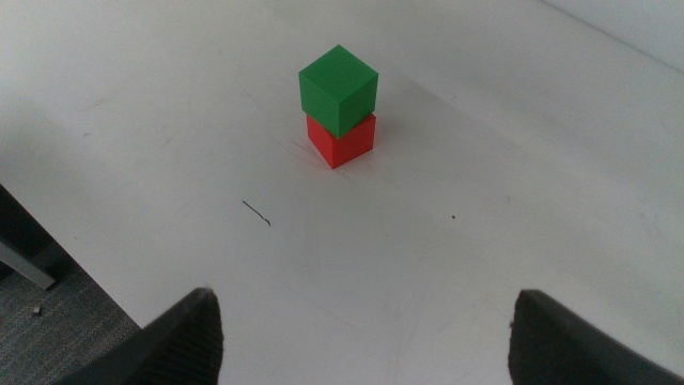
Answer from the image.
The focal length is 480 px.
[request] Could you figure out which of point (277,98) and point (447,216) is farther away?
[reply] Point (277,98).
[request] Could you figure out which of point (109,243) and point (393,143) is farther away?
[reply] Point (393,143).
[request] Could you figure out which of point (663,358) and point (210,121) is farther away?
[reply] Point (210,121).
[request] Where along the depth axis is the red cube at (344,144), counting from the camera? Measure in inches.
[reply] 18.0 in.
